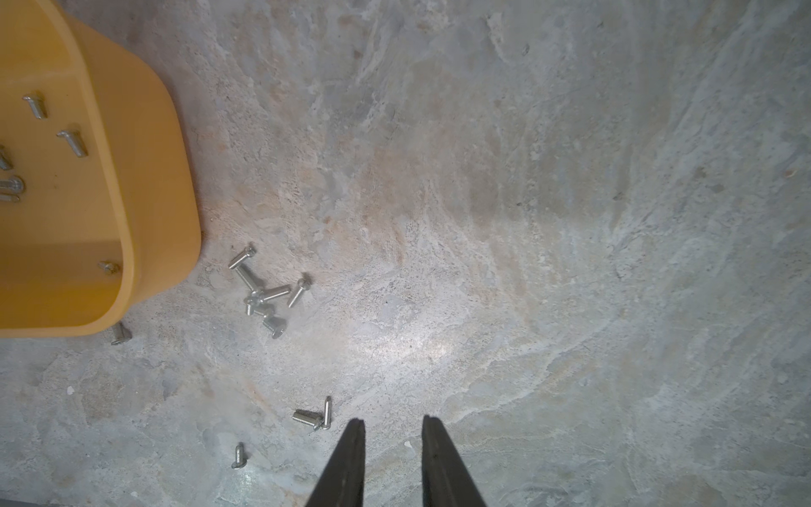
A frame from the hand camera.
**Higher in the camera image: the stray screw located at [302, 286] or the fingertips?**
the stray screw located at [302, 286]

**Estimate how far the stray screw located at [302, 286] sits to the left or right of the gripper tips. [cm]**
6.5 cm left

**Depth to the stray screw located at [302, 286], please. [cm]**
about 20.0 cm

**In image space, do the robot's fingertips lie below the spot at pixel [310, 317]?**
yes

